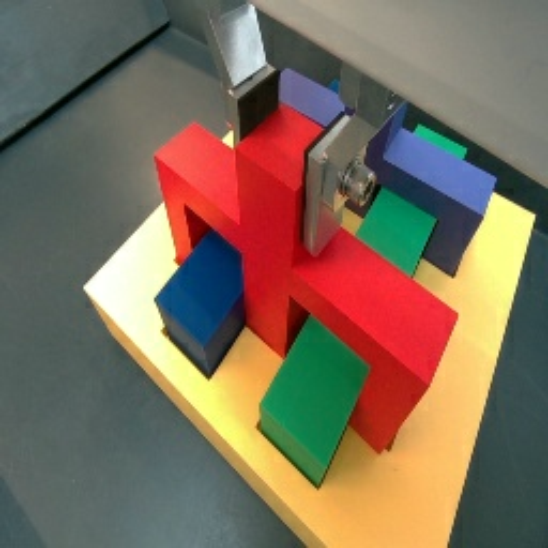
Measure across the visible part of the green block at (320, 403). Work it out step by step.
Physical size: about 3.5 cm
Edge pixels: (274, 381), (347, 417)
Apparent size = sqrt((347 - 274)^2 + (417 - 381)^2) = 81 px
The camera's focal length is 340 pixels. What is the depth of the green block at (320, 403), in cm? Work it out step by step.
Distance from the camera = focal length * physical size / apparent size = 340 * 3.5 / 81 = 14.7 cm
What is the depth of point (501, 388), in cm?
24.4
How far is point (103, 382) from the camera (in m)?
0.244
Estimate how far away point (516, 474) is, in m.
0.219
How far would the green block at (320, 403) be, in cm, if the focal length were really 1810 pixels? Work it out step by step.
Distance from the camera = focal length * physical size / apparent size = 1810 * 3.5 / 81 = 78.2 cm
